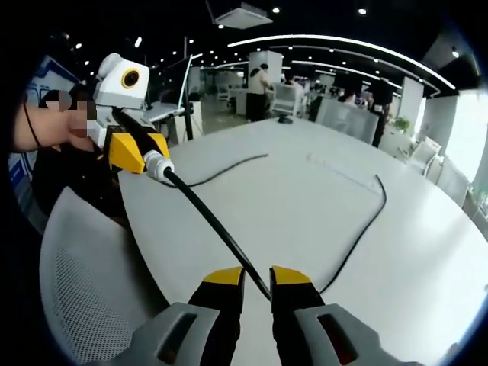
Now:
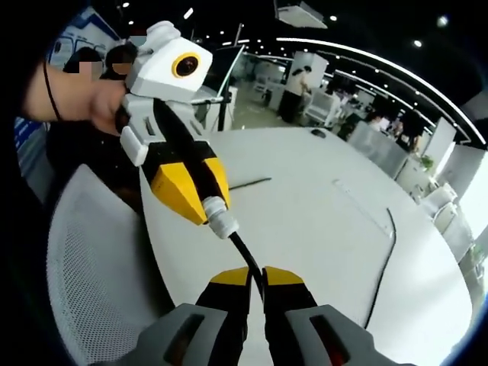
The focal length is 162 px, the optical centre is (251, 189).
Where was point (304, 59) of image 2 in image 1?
[259, 59]
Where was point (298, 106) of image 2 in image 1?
[264, 105]
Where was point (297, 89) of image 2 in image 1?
[259, 88]
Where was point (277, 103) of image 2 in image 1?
[243, 107]
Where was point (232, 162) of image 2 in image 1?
[204, 163]
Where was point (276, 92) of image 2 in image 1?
[239, 97]
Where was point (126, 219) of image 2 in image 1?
[114, 234]
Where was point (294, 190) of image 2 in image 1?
[268, 171]
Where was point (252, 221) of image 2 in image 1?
[231, 206]
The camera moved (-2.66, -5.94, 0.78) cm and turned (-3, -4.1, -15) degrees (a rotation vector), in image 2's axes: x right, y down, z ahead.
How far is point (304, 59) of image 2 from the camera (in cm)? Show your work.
Same point in image 1: (259, 59)
Lens distortion: too large to triangulate
Depth ≈ 351.7 cm
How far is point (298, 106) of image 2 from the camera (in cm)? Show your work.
Same point in image 1: (264, 105)
Lens distortion: too large to triangulate
Depth ≈ 306.5 cm
